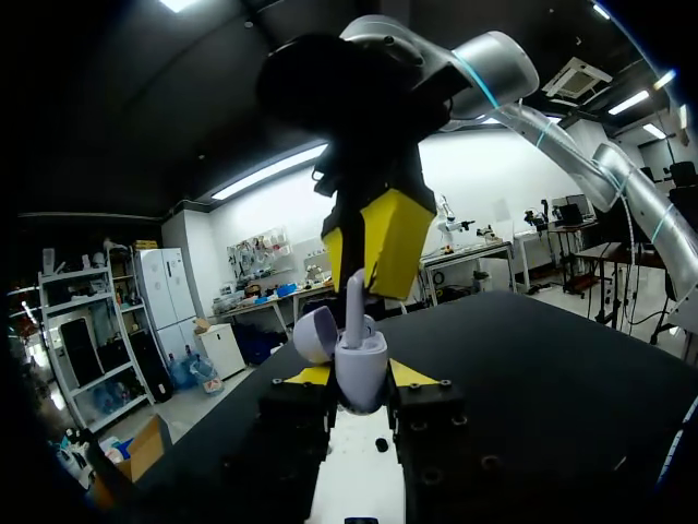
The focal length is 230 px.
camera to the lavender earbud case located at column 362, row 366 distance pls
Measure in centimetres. 9.2 cm
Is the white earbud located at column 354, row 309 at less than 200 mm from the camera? yes
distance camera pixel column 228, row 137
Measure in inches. 98.0 in
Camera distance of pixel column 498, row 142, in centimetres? 268.6 cm
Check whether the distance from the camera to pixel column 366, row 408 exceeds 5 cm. yes
